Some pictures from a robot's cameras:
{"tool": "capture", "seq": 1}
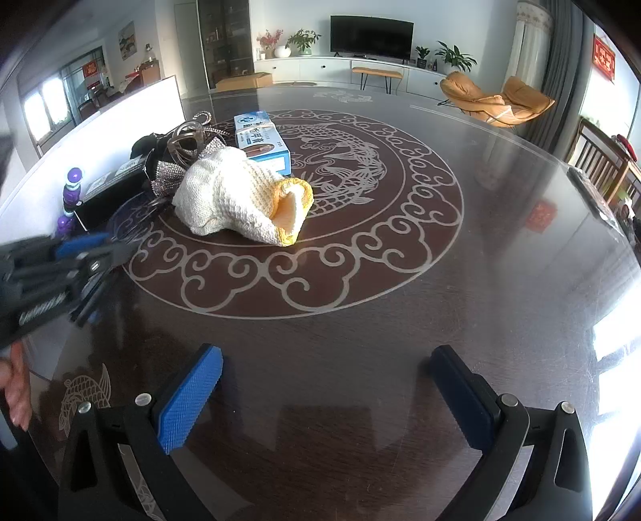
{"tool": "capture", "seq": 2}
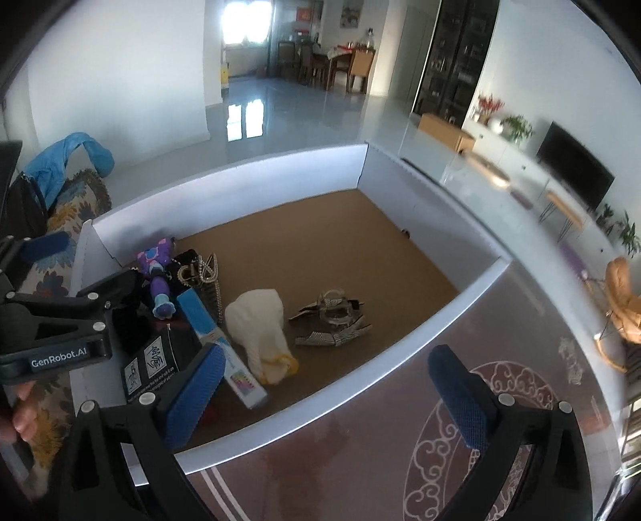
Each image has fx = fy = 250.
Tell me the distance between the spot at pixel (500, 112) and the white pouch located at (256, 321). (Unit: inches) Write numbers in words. One hundred thirty-one inches
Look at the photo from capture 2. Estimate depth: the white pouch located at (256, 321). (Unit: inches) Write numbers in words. Nine inches
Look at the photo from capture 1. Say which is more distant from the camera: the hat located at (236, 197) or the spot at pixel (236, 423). The hat located at (236, 197)
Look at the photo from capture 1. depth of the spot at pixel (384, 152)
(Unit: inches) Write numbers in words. Nine inches
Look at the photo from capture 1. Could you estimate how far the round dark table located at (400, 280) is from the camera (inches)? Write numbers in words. Six inches
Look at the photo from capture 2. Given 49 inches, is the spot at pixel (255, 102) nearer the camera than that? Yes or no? No
